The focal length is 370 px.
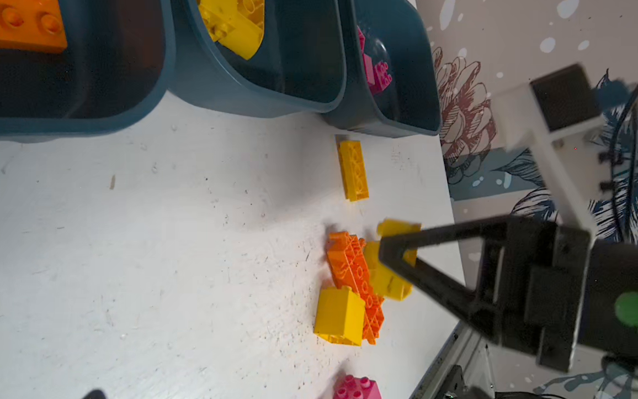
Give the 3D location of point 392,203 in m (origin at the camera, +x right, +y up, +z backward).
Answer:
(0.099, -0.004, -0.525)

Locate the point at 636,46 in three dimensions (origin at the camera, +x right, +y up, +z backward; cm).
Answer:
(49.8, 22.7, -63.6)

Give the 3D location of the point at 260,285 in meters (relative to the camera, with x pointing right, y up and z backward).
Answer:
(-0.047, -0.063, -0.290)

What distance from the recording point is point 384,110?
537 millimetres

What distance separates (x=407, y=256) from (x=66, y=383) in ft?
0.670

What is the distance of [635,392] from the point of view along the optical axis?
27.24 inches

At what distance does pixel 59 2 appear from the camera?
0.184 metres

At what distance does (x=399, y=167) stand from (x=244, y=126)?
1.057 feet

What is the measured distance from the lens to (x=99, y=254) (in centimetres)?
19.1

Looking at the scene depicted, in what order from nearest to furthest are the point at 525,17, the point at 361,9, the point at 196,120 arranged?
the point at 196,120, the point at 361,9, the point at 525,17

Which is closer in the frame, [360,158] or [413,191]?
[360,158]

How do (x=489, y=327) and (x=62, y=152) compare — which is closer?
(x=62, y=152)

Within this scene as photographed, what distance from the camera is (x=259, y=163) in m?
0.308

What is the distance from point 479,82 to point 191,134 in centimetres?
67.9

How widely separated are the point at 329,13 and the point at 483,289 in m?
0.232

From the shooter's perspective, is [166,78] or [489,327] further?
[489,327]

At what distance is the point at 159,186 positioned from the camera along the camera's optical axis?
226 millimetres

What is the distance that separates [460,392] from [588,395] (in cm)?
30.7

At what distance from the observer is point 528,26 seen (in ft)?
2.344

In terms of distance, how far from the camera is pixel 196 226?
246 mm

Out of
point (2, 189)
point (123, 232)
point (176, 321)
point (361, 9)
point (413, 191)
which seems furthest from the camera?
point (413, 191)

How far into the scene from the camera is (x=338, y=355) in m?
0.368

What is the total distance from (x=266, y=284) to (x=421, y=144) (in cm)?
44.9
